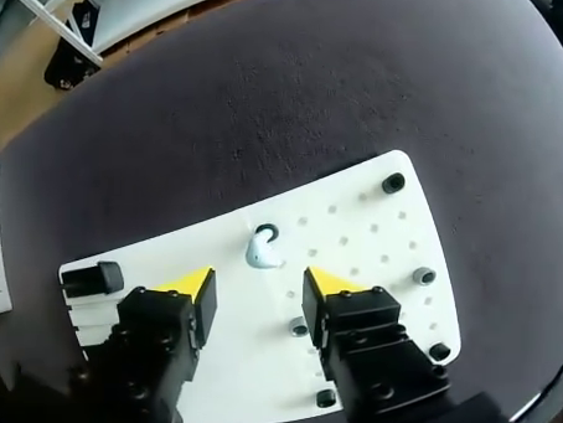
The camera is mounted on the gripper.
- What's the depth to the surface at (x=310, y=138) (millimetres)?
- 167 millimetres
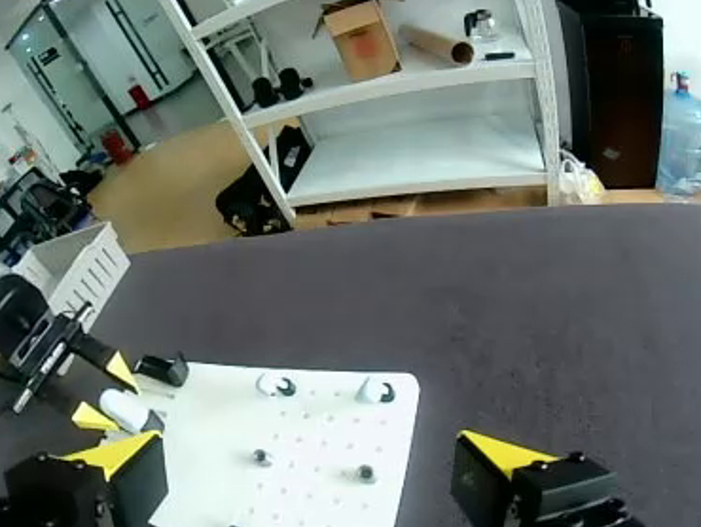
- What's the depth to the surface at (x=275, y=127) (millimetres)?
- 2160 millimetres
